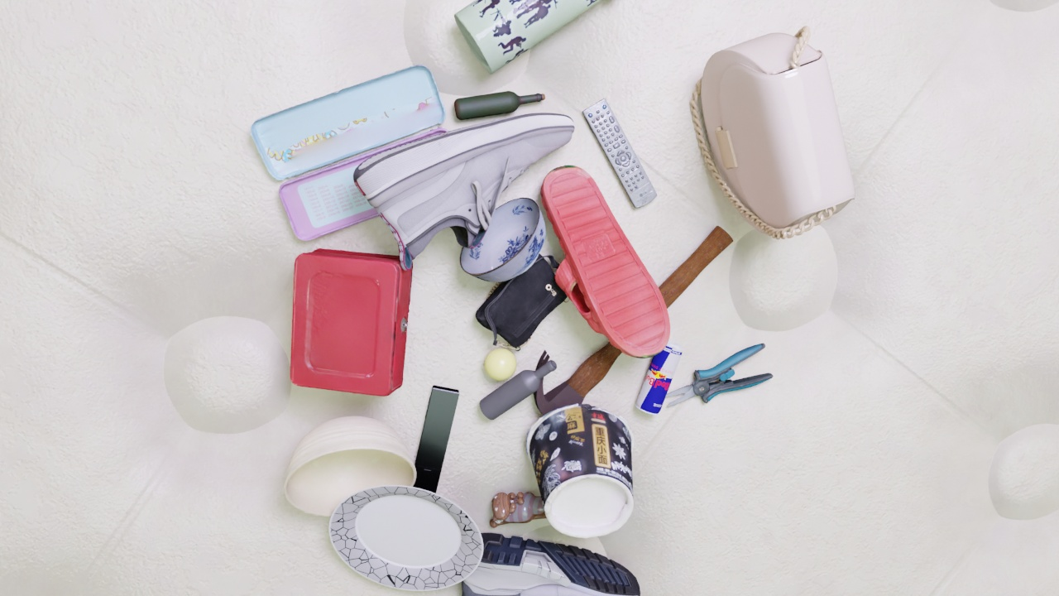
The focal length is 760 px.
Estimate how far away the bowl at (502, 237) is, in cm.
88.2
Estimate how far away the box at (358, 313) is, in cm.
87.1
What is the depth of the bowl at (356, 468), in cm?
90.6
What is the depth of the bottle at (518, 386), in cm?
92.9
